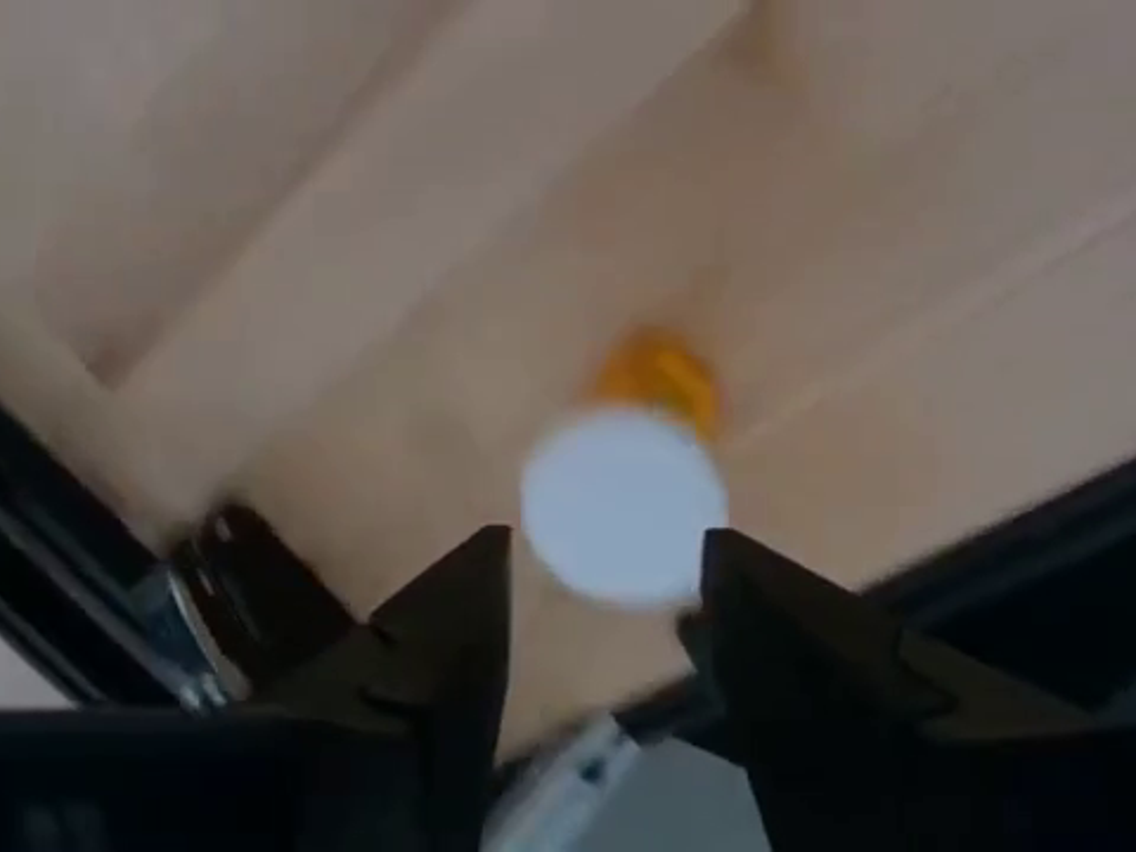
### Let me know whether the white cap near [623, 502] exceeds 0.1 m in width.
No.

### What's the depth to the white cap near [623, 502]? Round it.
Its depth is about 0.18 m.

